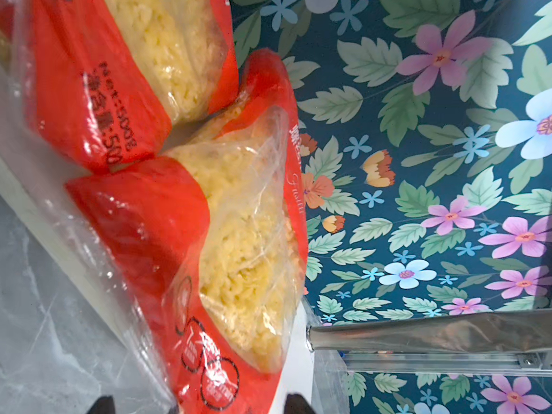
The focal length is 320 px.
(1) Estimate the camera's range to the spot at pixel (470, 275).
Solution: 64.0 centimeters.
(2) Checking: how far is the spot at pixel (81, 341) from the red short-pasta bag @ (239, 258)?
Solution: 11.4 centimeters.
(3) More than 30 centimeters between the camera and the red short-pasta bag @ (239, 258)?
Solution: Nope.
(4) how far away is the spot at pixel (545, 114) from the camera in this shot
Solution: 42.8 centimeters.
